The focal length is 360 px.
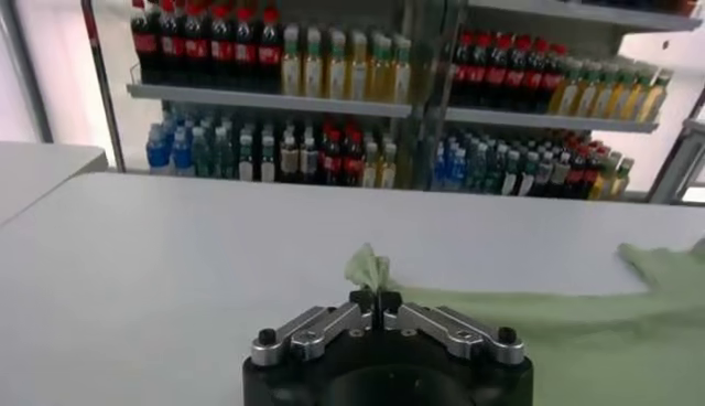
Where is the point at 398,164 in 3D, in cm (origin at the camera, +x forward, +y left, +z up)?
(136.1, -17.0, 16.4)

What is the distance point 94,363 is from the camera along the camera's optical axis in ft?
0.740

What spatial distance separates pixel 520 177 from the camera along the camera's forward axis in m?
1.423

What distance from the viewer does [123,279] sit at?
0.288 metres

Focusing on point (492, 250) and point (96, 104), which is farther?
point (96, 104)

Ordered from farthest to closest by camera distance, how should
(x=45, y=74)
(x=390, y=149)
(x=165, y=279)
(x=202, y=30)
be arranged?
(x=45, y=74)
(x=390, y=149)
(x=202, y=30)
(x=165, y=279)

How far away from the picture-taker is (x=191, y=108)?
1.388 metres

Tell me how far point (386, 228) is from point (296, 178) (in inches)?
37.09

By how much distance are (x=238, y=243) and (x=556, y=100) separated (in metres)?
1.358

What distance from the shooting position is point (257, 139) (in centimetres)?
133.1

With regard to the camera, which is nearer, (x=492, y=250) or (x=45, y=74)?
(x=492, y=250)

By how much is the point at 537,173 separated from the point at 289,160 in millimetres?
949

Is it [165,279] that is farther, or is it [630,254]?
[630,254]

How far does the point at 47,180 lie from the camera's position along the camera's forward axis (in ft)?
1.309

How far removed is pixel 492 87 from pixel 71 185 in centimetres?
124.9

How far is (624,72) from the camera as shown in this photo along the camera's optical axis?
4.248ft

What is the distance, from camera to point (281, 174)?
1303mm

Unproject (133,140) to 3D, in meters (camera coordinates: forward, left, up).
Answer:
(1.562, 0.948, 0.295)

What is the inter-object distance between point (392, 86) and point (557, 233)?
90.4cm

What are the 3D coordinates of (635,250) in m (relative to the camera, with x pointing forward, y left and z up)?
(0.408, -0.320, -0.047)

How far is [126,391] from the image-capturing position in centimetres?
21.4

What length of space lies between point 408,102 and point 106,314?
112.7 centimetres

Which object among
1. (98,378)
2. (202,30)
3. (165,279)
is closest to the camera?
(98,378)
